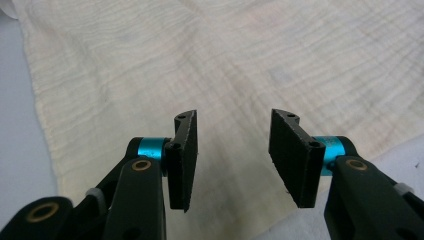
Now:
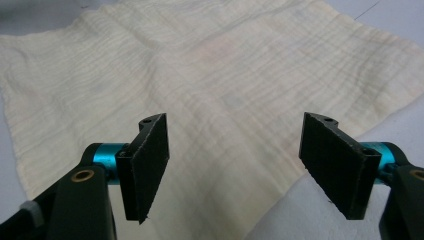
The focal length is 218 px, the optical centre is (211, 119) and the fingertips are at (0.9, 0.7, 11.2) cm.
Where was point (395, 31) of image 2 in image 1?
out of view
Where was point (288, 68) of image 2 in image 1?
[345, 48]
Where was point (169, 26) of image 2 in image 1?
out of view
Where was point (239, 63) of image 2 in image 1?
[290, 35]
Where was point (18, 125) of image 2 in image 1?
[38, 63]
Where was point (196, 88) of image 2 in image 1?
[240, 57]
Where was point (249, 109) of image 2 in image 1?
[299, 88]
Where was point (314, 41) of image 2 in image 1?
[376, 20]
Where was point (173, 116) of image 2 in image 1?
[210, 82]
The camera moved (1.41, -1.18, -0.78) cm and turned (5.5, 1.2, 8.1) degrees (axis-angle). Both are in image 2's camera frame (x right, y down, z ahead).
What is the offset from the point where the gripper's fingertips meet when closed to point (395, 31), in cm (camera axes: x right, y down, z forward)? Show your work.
Match in image 1: out of view, so can't triangulate
Estimated depth: about 18.4 cm
Right of the camera: about 15.7 cm
Down from the camera: about -7.5 cm
Offset = (right, down, depth) - fingertips = (15.7, -7.5, 18.4) - (0.9, 0.7, 11.2) = (14.8, -8.2, 7.2) cm
Would the fingertips close on that exact spot? no
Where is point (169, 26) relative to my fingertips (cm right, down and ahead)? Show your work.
Match in image 1: out of view, so can't triangulate
Estimated depth: about 23.0 cm
Right of the camera = (x - centre x) * depth / focal length = (169 - 211) * 23.0 / 218 = -4.4 cm
Down from the camera = (y - centre y) * depth / focal length = (26 - 119) * 23.0 / 218 = -9.8 cm
Offset = (right, down, depth) - fingertips = (-4.4, -9.8, 23.0) - (0.9, 0.7, 11.2) = (-5.3, -10.5, 11.8) cm
Would the fingertips close on that exact spot? no
